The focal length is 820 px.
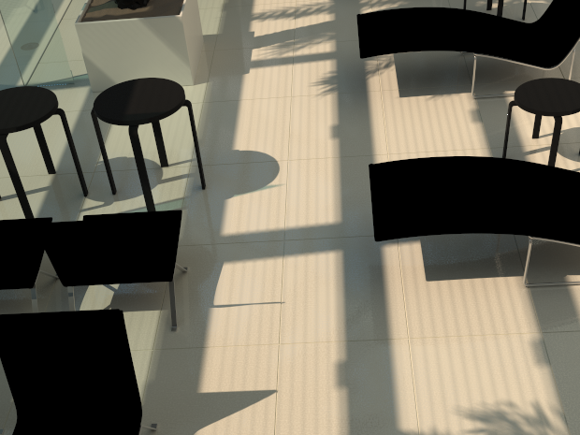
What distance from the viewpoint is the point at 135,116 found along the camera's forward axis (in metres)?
6.19

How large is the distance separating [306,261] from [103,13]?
3.77 meters

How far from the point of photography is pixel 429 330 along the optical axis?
5166 millimetres

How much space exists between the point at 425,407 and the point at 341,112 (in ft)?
12.0

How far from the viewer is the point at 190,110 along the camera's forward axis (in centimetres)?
644

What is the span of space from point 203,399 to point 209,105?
3831 mm

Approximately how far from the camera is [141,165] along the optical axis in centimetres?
629

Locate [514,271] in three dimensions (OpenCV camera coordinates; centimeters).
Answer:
(152, 36, 560)

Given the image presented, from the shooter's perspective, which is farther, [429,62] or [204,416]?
[429,62]

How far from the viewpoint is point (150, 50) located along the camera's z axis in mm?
8207

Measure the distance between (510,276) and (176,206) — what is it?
2646mm

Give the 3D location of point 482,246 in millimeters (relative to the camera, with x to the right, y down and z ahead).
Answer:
(1353, 205, 5866)

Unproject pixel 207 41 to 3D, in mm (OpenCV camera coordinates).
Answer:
(-865, -1772, 9221)

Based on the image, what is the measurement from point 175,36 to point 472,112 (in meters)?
2.81

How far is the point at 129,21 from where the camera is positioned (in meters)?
8.07

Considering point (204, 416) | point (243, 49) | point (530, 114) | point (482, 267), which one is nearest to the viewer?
point (204, 416)

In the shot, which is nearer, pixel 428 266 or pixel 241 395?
pixel 241 395

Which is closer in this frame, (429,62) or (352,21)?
(429,62)

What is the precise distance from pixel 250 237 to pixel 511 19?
4347mm

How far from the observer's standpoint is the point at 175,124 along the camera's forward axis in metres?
7.75

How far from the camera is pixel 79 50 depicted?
933cm

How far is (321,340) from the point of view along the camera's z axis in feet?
17.0

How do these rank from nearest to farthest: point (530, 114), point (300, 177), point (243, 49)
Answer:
point (300, 177) < point (530, 114) < point (243, 49)
